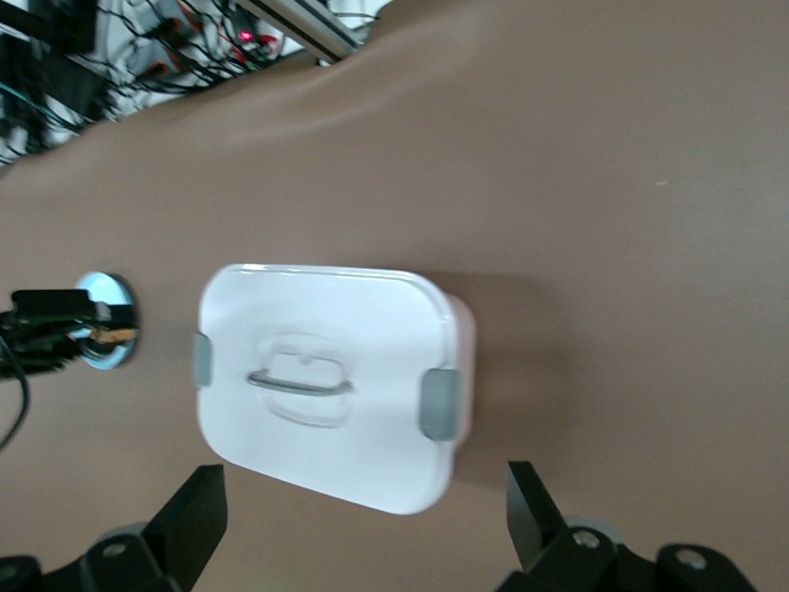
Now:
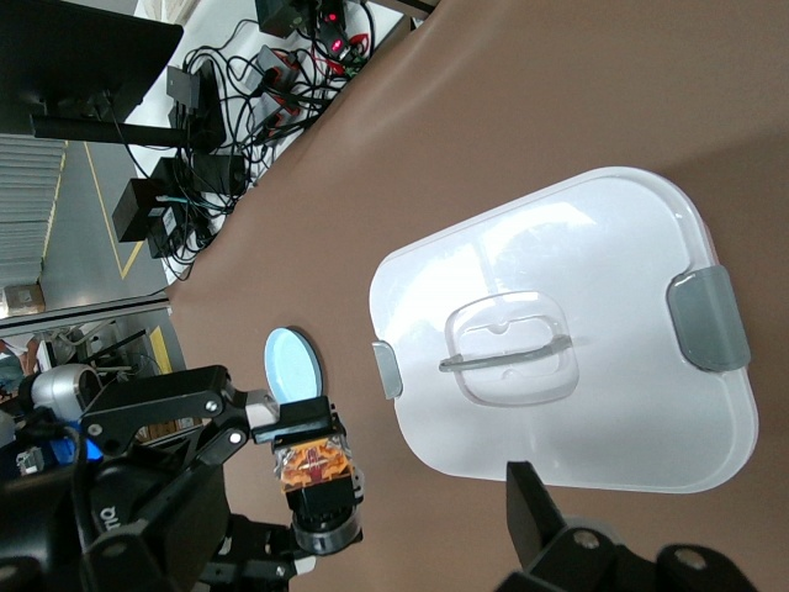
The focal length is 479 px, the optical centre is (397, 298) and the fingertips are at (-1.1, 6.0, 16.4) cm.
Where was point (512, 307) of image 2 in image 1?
[319, 347]
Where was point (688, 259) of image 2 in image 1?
[442, 360]
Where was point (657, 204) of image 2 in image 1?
[432, 315]
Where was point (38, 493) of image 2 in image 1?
out of view
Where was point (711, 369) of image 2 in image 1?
[432, 437]
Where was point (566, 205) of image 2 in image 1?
[376, 289]
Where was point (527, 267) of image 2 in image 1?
[337, 322]
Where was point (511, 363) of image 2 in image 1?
[302, 393]
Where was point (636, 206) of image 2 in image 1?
[418, 311]
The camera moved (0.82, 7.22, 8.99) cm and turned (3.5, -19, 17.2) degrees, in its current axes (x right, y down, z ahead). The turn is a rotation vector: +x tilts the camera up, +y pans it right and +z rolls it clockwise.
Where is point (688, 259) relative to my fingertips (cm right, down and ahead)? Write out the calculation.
Same point in image 1: (442, 360)
Lens distortion: small
Corrected for the turn = (442, 360) rotated by (-3.5, 19, -17.2) degrees = (637, 354)
Shift in y = 354 − 259 = 95 px
Pixels from centre = 354 − 298 = 56 px
Depth = (focal length × move down − pixels from centre × move ahead) / shift = (479 × 7.22 − 56 × 8.99) / 95 = (3458.38 − 503.44) / 95 = 2954.94 / 95 = 31.1 cm
Right of the camera ≈ 19.1 cm
Down from the camera ≈ -2.5 cm
Offset = (right, down, depth) − fingertips = (19.1, -2.5, 31.1) − (-1.1, 6.0, 16.4) = (20.2, -8.5, 14.7) cm
Between the fingers? no
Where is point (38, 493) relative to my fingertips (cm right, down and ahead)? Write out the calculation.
Same point in image 1: out of view, so can't triangulate
Depth by eye ≈ 21.7 cm
Right of the camera ≈ -16.5 cm
Down from the camera ≈ 9.0 cm
Offset = (right, down, depth) − fingertips = (-16.5, 9.0, 21.7) − (-1.1, 6.0, 16.4) = (-15.4, 3.0, 5.3) cm
Between the fingers? no
